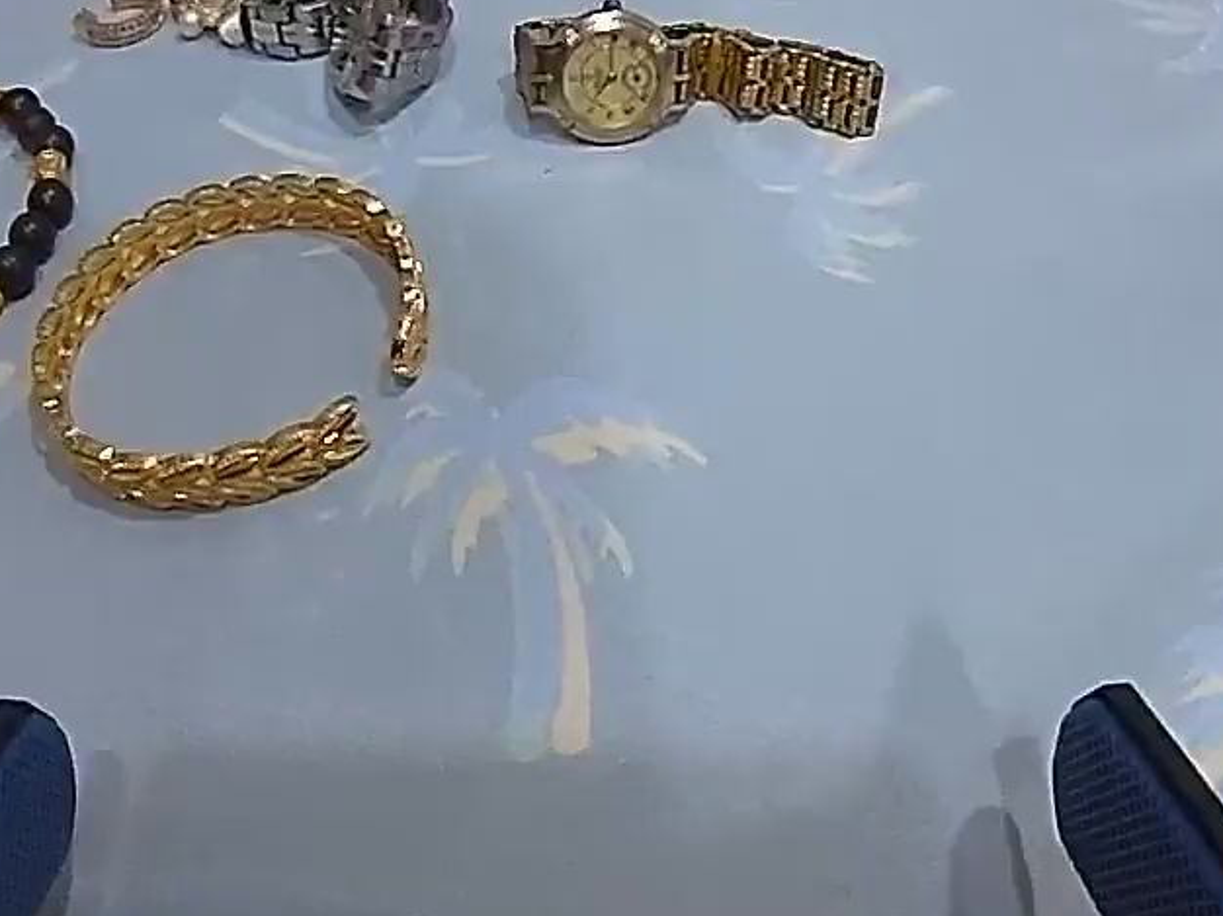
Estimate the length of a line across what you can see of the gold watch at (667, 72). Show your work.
True size: about 6.2 cm
Edges: (516, 72), (882, 72)
Size in the image = 882 - 516 = 366 px
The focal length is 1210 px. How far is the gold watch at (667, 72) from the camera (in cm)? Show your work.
Depth = focal length * true size / size in the image = 1210 * 6.2 / 366 = 20.5 cm
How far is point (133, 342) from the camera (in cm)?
17.2
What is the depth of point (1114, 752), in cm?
9.9
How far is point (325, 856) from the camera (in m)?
0.122
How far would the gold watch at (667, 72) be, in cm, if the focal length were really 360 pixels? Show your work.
Depth = focal length * true size / size in the image = 360 * 6.2 / 366 = 6.1 cm
